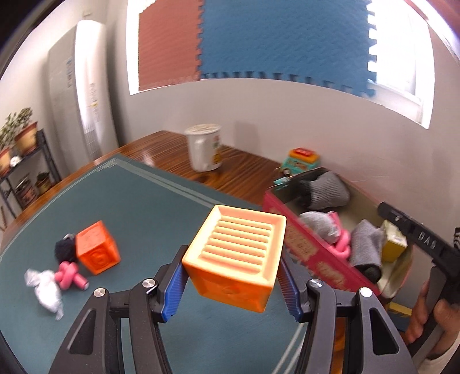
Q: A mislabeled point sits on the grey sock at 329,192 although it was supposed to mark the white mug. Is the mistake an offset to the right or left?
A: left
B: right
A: B
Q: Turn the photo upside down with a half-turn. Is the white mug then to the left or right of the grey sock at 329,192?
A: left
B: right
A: B
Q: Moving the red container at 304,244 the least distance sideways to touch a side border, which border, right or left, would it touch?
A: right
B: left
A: A
